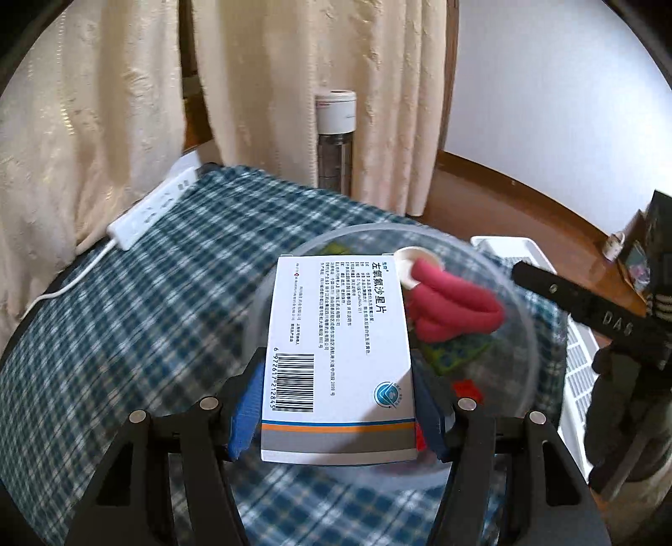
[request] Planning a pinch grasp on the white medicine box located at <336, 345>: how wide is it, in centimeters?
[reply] 6.1 centimeters
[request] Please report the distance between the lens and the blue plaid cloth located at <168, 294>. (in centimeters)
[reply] 23.5 centimeters
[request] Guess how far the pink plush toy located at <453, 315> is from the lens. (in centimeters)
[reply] 16.0 centimeters
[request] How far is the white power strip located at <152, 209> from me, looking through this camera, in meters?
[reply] 0.317 meters
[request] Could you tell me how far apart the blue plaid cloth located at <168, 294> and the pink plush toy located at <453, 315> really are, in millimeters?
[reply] 269 millimeters
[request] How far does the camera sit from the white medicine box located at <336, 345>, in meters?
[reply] 0.107 meters
